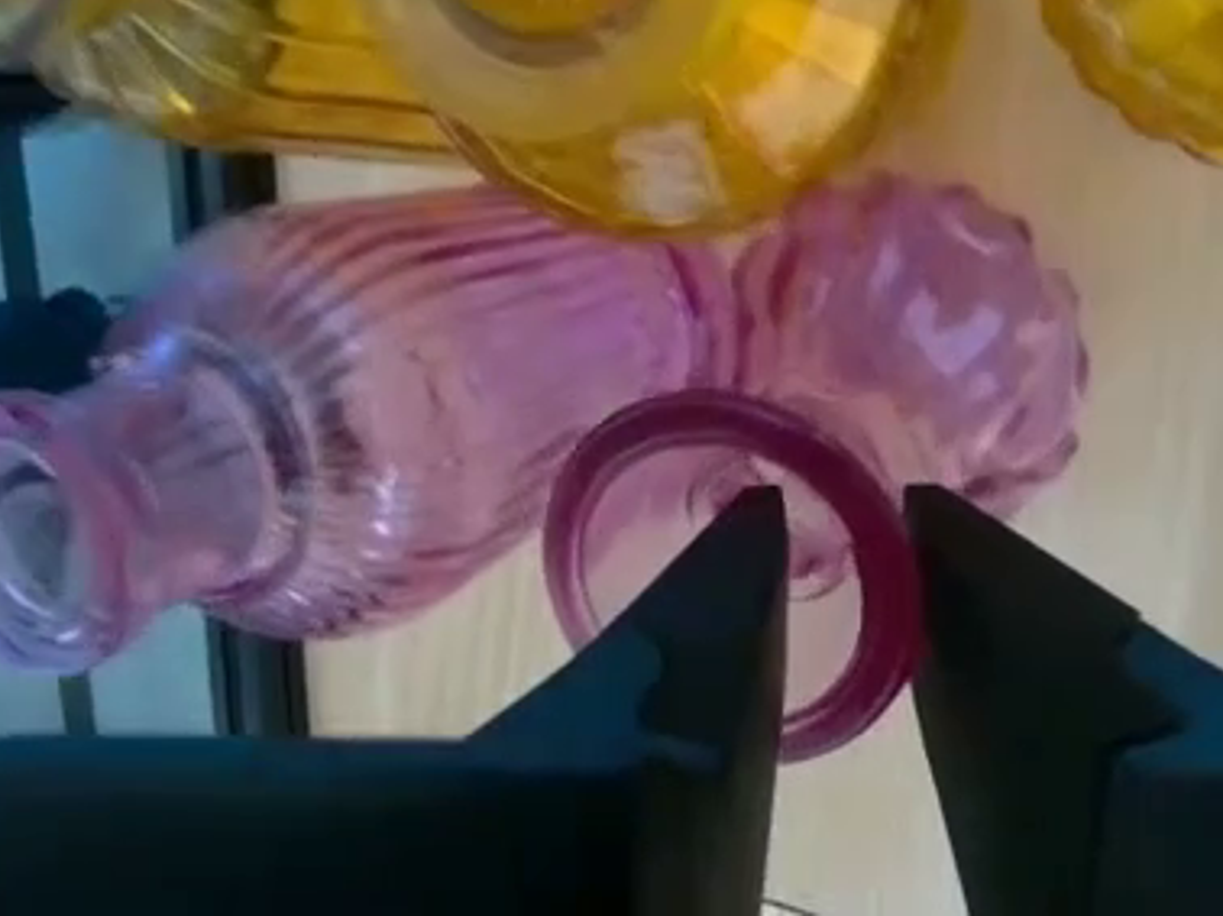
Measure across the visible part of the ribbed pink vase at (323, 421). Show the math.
Physical size ≈ 5.8 cm
Edges: (199, 239), (442, 595)
Size in pixels = sqrt((442 - 199)^2 + (595 - 239)^2) = 431 px
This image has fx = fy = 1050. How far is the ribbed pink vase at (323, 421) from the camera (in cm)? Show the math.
Distance = focal length * physical size / size in pixels = 1050 * 5.8 / 431 = 14.1 cm
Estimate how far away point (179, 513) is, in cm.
11.5
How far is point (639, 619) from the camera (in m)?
0.07
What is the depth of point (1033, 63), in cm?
18.3
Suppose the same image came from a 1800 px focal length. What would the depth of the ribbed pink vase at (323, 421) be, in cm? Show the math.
Distance = focal length * physical size / size in pixels = 1800 * 5.8 / 431 = 24.2 cm
